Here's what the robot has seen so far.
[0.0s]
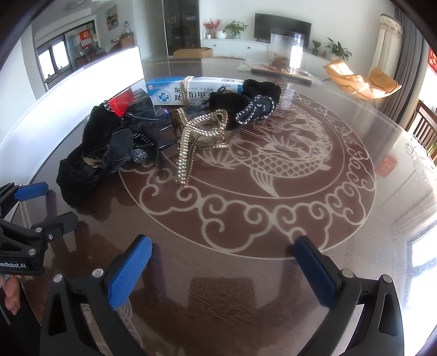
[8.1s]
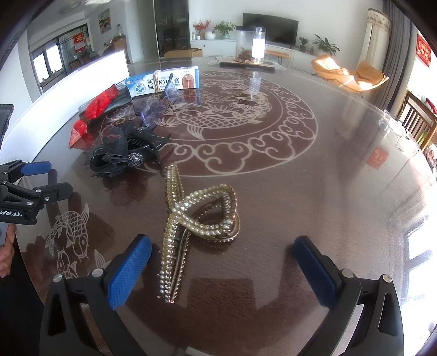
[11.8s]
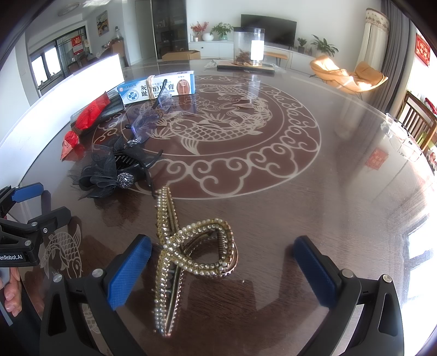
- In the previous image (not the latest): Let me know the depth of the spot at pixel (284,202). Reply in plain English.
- Somewhere near 0.134m.
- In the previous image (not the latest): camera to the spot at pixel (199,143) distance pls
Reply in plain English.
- 0.176m.
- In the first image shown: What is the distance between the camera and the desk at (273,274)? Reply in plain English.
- Looks like 0.101m.
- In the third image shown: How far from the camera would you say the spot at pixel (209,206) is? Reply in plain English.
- Maybe 0.132m.
